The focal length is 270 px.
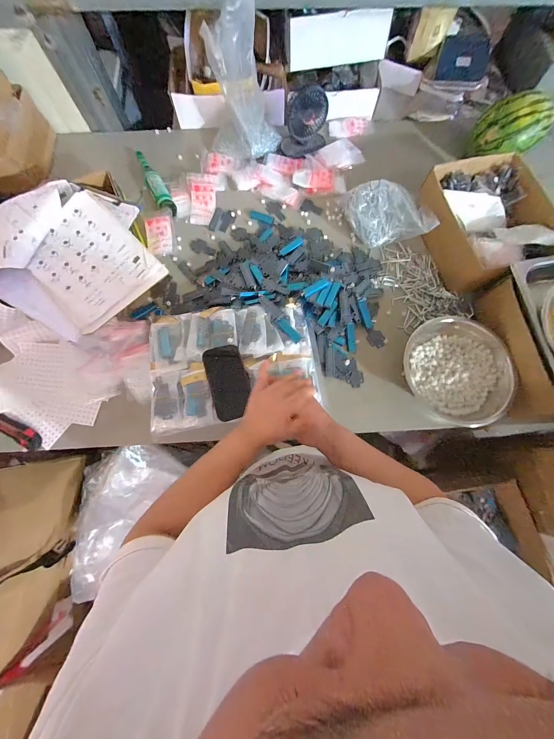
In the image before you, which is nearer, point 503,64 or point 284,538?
point 284,538

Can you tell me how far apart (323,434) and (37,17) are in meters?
1.168

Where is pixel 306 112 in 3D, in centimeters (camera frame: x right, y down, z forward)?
(8.4, -72.0, 74.8)

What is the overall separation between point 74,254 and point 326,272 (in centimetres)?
59.7

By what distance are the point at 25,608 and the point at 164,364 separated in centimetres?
83.0

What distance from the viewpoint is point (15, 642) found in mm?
713

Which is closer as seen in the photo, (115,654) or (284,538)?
(115,654)

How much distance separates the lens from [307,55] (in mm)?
790

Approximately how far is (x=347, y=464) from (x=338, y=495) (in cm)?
11.2

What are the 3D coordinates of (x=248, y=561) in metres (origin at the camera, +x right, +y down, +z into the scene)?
(-0.027, 0.183, 0.254)

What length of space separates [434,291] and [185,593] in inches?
31.60

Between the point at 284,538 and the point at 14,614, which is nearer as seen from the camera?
the point at 284,538

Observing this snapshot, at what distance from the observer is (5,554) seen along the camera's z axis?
0.605 m

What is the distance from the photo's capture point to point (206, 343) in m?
0.618

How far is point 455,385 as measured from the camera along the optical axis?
25.15 inches

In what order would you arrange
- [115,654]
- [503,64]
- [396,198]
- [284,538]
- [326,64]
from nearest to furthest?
[115,654] → [284,538] → [396,198] → [326,64] → [503,64]

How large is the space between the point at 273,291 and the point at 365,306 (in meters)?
0.234

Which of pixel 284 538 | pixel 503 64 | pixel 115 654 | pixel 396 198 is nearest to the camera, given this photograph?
pixel 115 654

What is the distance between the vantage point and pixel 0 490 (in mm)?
637

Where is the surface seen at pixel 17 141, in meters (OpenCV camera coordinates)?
(-0.689, -0.606, 0.708)

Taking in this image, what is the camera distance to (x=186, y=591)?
22.9cm

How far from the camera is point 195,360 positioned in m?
0.605

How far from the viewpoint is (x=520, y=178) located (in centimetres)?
70.7
